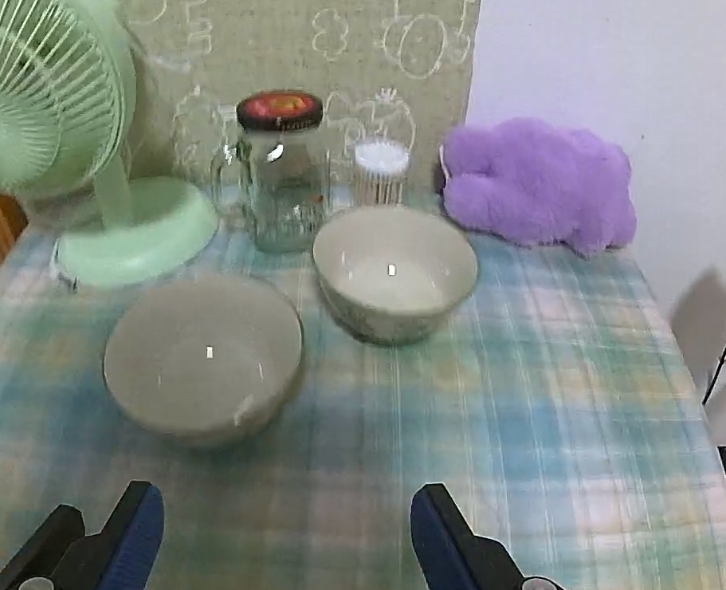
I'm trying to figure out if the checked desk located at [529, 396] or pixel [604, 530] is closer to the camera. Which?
pixel [604, 530]
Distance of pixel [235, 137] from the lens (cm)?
The depth is 51.6cm.
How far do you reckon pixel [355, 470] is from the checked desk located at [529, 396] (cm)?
roughly 15.2cm
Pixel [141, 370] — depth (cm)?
The depth is 29.3cm.
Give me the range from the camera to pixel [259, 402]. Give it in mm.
Somewhere near 260mm.
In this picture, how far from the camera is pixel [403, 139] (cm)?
Close to 52.6cm.
